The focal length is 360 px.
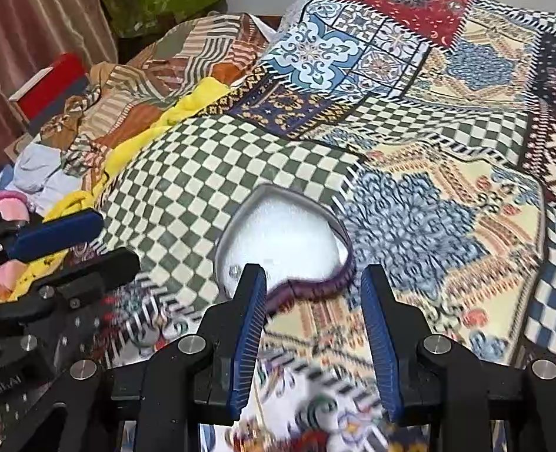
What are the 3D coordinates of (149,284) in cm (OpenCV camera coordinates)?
(-10.7, 5.0, 28.8)

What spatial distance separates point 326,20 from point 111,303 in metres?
0.49

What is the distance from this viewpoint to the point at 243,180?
13.13 inches

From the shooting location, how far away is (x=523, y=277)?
20.7cm

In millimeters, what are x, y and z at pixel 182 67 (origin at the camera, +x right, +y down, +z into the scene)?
(-280, -440, 937)

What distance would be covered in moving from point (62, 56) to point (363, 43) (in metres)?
1.08

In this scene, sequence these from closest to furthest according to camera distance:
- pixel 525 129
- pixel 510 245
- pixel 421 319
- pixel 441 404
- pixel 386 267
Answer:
1. pixel 441 404
2. pixel 421 319
3. pixel 510 245
4. pixel 386 267
5. pixel 525 129

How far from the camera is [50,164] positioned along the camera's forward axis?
2.356 feet

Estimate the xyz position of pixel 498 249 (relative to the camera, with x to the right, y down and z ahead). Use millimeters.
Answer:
(156, 21, 226)

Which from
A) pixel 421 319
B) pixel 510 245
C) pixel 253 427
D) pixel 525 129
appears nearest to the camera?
pixel 421 319

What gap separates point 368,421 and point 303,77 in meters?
0.43

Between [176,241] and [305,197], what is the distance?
0.12m

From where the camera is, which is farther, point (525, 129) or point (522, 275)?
point (525, 129)

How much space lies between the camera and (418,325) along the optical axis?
0.09 m

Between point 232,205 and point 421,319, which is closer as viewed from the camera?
point 421,319

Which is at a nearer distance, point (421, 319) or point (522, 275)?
point (421, 319)

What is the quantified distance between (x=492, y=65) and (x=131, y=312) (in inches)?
23.21

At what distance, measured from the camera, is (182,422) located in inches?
2.42

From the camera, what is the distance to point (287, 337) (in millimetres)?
240

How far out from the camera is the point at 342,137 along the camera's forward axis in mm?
350

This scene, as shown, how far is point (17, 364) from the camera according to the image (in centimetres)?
9.3

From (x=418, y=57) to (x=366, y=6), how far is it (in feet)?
0.41

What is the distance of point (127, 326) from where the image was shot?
10.40 inches
